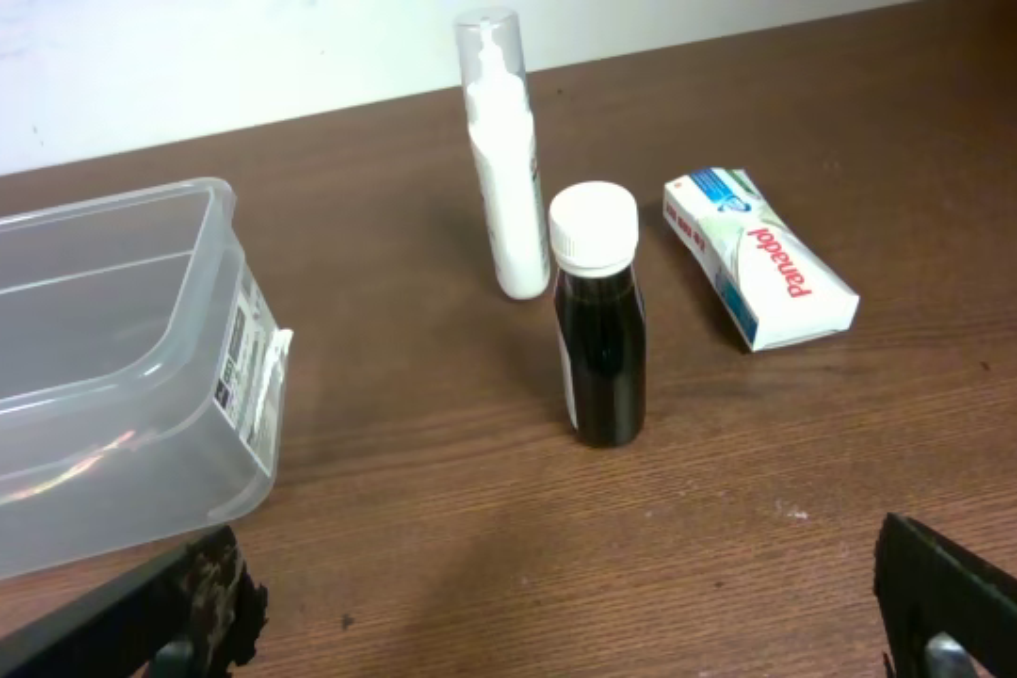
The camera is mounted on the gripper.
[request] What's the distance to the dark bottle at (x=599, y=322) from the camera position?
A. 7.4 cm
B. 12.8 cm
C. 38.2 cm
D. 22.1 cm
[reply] D.
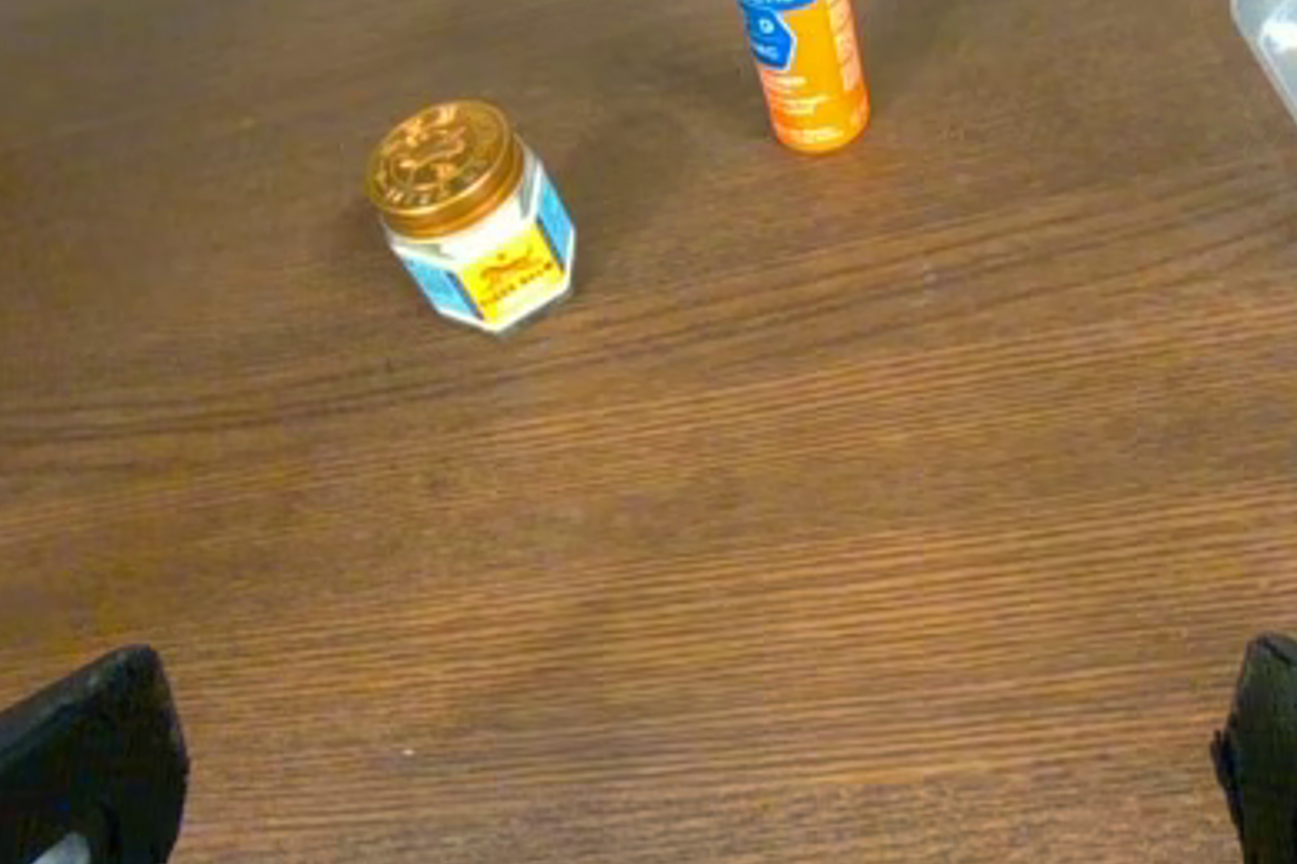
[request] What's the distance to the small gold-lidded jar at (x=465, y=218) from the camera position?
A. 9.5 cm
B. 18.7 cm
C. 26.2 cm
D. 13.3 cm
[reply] C.
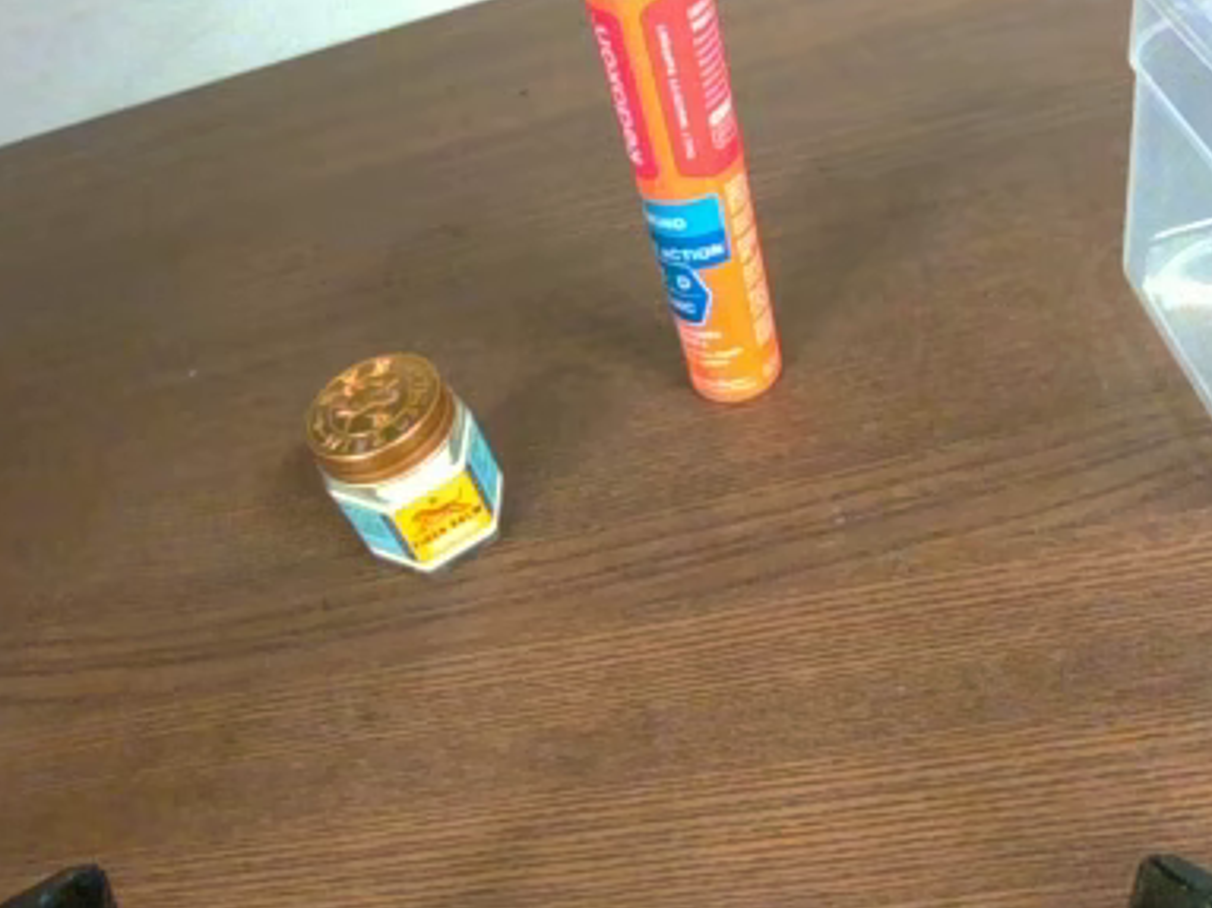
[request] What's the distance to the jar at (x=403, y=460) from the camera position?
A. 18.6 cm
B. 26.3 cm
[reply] B.
